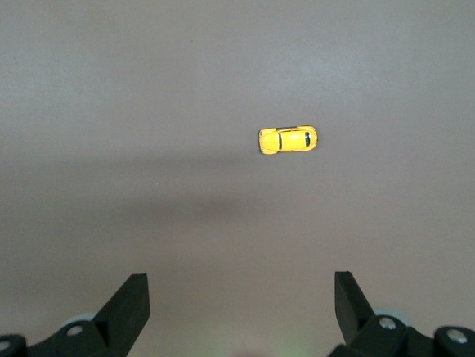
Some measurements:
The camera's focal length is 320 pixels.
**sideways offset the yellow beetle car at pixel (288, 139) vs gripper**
Right 58 mm.

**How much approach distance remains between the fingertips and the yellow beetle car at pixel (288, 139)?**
409 mm.

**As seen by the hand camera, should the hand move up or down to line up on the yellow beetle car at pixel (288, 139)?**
Up.

